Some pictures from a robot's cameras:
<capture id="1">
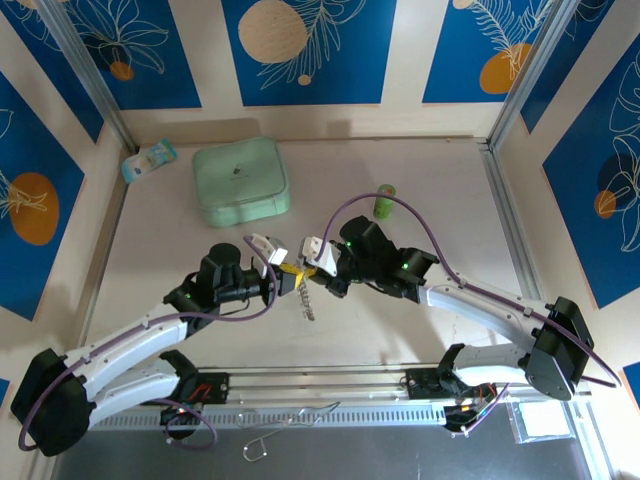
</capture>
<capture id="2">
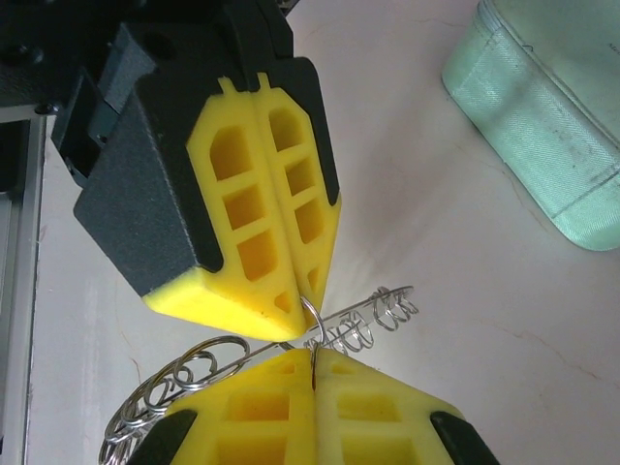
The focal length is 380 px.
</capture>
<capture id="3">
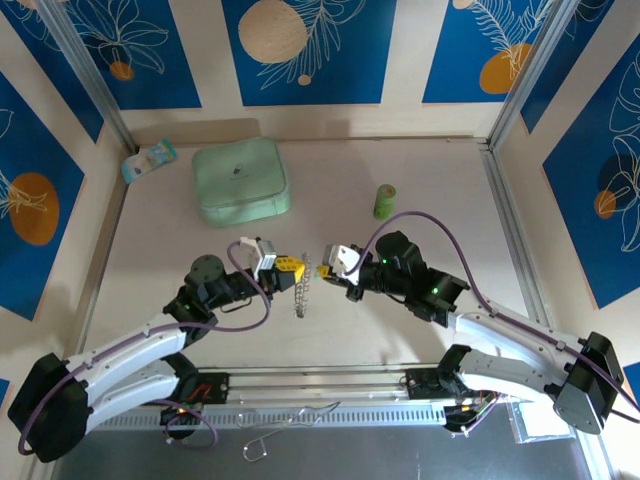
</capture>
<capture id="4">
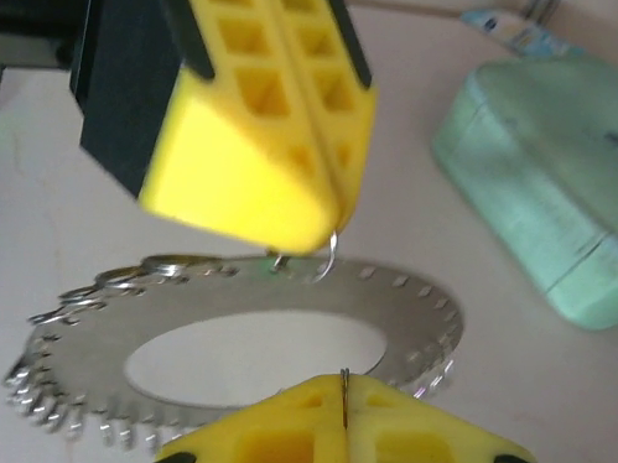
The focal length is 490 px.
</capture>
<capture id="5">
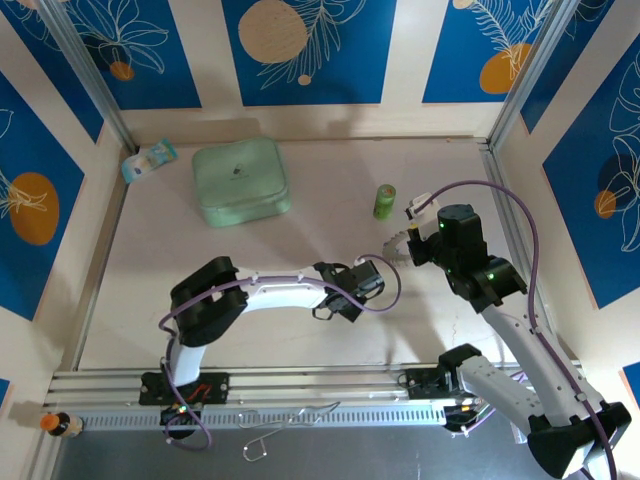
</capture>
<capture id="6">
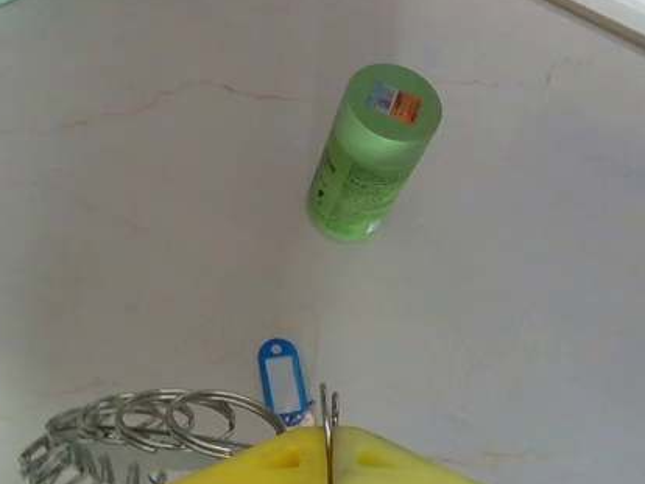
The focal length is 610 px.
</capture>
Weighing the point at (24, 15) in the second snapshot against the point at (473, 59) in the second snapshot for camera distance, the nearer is the point at (24, 15) in the second snapshot.
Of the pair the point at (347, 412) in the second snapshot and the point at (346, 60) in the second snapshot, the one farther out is the point at (346, 60) in the second snapshot.
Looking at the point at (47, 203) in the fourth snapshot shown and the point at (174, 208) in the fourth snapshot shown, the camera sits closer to the point at (174, 208) in the fourth snapshot shown.
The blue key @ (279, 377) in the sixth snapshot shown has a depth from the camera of 33 centimetres.
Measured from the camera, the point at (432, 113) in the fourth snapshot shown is 54 centimetres away.
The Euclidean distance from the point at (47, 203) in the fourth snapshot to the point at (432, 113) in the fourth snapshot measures 39 centimetres.
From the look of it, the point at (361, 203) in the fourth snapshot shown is 43 centimetres from the camera.
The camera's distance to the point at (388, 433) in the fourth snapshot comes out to 7 centimetres.
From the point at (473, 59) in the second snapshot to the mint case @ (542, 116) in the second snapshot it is 9 centimetres.
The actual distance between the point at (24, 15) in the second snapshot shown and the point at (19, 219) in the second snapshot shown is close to 28 centimetres.
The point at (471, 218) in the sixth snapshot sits 41 centimetres from the camera.
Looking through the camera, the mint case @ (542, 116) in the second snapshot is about 31 centimetres away.
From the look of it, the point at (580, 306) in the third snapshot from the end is 38 centimetres from the camera.
